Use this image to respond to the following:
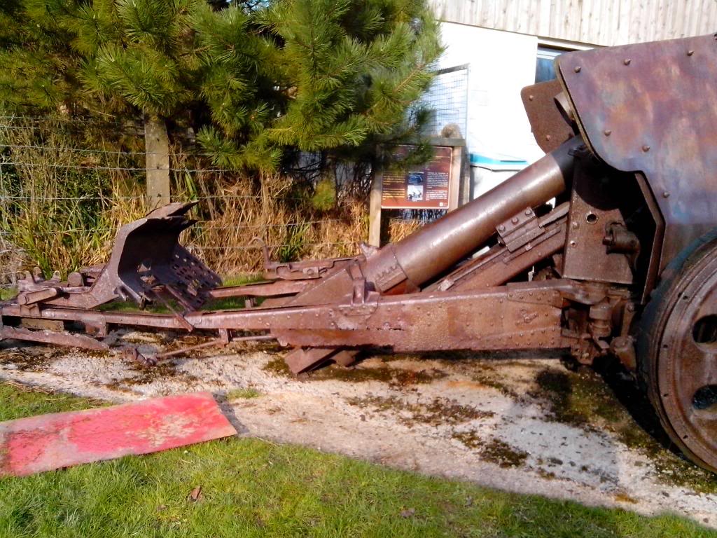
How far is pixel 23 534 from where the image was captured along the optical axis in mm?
2443

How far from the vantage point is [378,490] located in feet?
9.32

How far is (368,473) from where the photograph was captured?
299 centimetres

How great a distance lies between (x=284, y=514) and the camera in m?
2.65

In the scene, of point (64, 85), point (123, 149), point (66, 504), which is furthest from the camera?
point (123, 149)

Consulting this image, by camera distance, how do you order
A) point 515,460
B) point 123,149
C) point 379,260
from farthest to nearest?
1. point 123,149
2. point 379,260
3. point 515,460

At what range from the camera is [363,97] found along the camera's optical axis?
6.32 meters

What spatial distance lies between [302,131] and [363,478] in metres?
3.80

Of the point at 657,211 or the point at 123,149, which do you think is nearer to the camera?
the point at 657,211

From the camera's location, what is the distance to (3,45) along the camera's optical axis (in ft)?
19.1

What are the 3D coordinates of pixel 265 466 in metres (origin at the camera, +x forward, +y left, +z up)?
(3.01, 0.45, -0.94)

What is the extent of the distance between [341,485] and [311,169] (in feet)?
17.9

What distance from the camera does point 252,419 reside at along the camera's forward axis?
12.1 ft

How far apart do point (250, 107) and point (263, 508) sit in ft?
14.1

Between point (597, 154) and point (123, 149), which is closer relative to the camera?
point (597, 154)

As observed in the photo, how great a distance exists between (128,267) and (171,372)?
2.72ft

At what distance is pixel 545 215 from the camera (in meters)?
3.69

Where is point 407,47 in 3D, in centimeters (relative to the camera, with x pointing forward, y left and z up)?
(605, -47, 212)

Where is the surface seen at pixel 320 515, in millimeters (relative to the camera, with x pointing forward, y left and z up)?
(2654, 161, -1038)

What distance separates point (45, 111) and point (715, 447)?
265 inches

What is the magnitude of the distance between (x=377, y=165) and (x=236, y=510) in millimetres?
5458

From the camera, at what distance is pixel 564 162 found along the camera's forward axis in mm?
3666

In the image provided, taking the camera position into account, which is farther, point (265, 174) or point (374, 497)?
point (265, 174)
